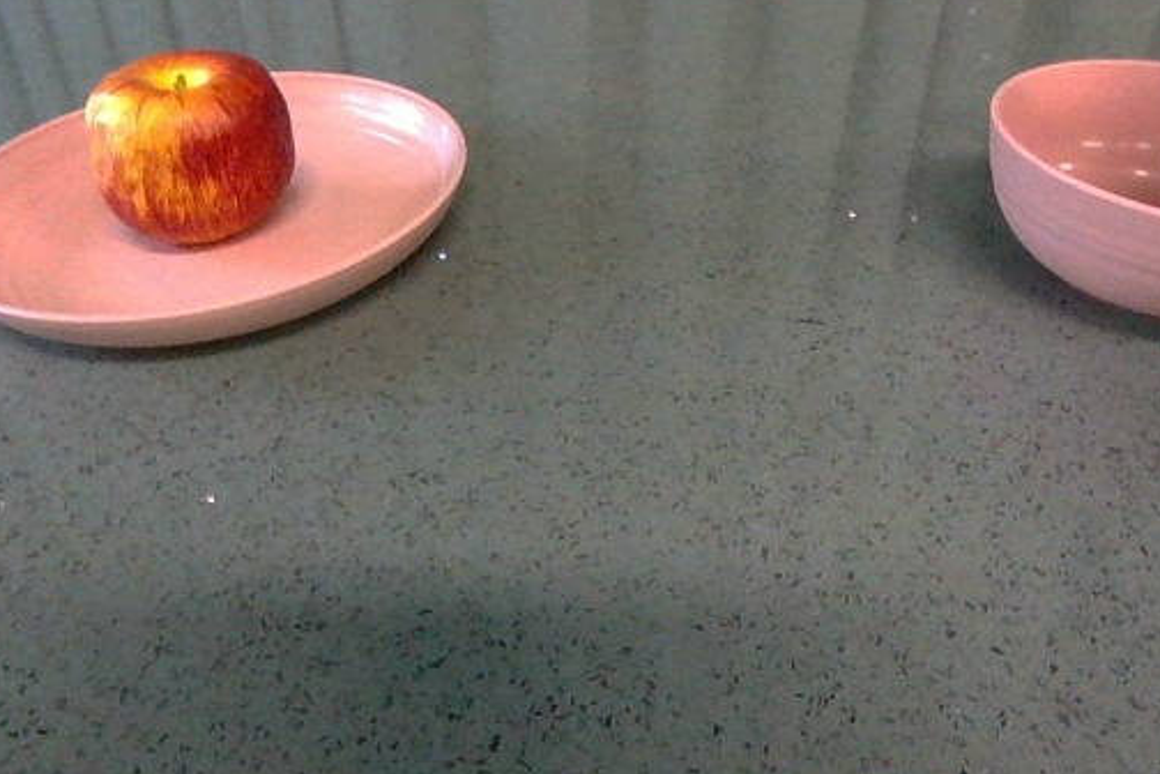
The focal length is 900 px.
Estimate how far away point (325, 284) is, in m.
0.301
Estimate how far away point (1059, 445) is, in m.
0.267
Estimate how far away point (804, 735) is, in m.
0.195
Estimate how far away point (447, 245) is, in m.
0.350
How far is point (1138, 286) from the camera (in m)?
0.282
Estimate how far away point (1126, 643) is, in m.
0.213
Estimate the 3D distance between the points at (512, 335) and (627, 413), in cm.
5.6
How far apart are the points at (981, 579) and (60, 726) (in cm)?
21.9
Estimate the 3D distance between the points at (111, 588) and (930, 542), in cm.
21.2
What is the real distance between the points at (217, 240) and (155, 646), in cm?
16.3
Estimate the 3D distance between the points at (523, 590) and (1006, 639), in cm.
11.7
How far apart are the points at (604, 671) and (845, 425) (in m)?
0.110
